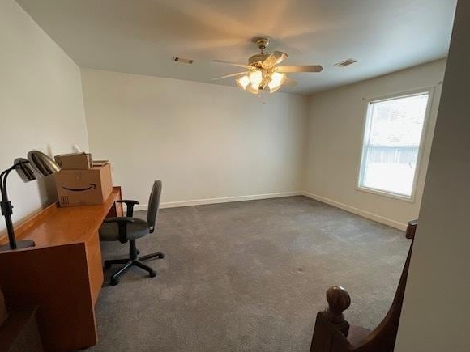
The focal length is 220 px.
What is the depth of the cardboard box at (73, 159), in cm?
218.8
